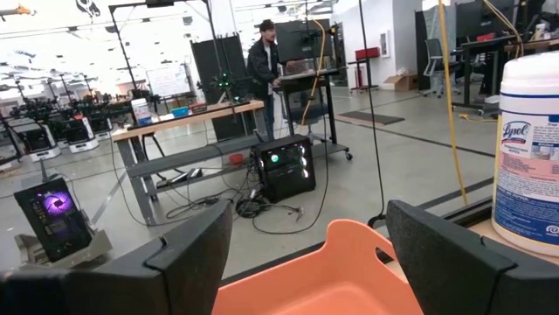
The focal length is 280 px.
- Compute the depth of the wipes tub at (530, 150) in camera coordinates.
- Estimated at 0.26 m.
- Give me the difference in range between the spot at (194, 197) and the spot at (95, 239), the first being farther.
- My estimate is 0.61 m.
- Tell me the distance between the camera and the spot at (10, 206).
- I'd say 2.73 m.
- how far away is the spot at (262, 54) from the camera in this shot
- 2.59 m, roughly.
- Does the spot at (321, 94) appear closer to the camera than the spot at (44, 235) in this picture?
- no
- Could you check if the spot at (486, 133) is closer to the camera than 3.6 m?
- yes
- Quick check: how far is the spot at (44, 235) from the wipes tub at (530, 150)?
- Around 2.05 m, point to point.
